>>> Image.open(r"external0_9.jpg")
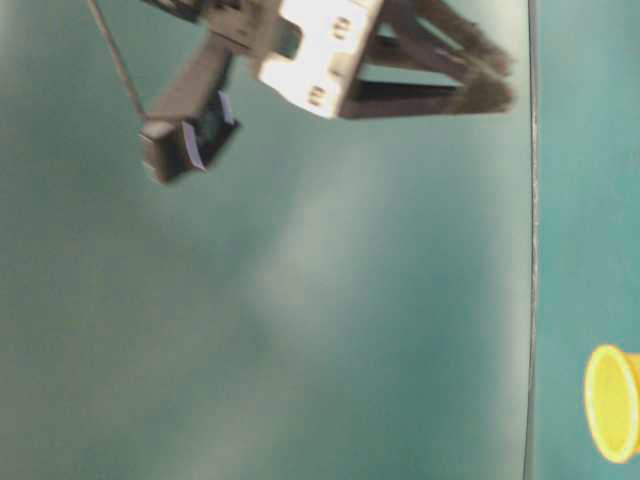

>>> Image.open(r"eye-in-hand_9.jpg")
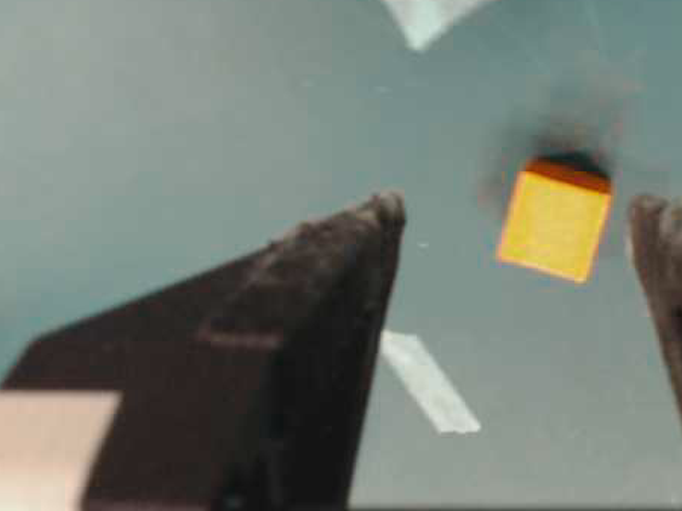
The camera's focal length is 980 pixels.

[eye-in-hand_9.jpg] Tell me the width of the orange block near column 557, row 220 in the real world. About 1.0 inches across.
